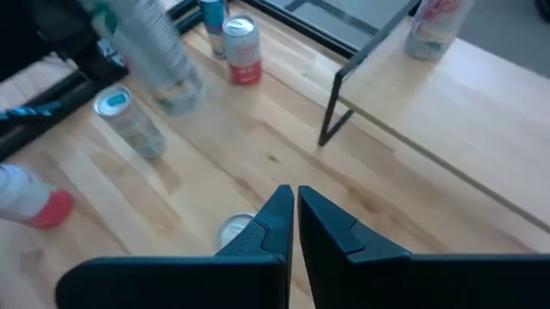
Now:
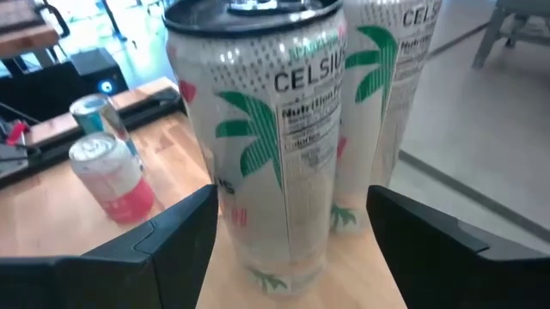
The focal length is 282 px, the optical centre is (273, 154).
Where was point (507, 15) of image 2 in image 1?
out of view
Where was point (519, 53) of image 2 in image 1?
out of view
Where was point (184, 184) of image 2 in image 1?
[276, 56]
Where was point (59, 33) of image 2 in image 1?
out of view
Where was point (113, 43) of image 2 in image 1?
out of view
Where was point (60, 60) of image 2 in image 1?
out of view
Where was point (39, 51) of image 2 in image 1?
out of view
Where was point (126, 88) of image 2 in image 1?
out of view
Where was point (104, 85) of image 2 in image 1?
out of view
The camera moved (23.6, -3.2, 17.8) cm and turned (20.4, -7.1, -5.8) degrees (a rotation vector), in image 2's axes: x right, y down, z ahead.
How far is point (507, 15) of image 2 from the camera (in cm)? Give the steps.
In image 1: out of view, so can't triangulate
Depth ≈ 207.0 cm
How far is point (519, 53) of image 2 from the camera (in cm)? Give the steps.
In image 1: out of view, so can't triangulate
Depth ≈ 242.6 cm
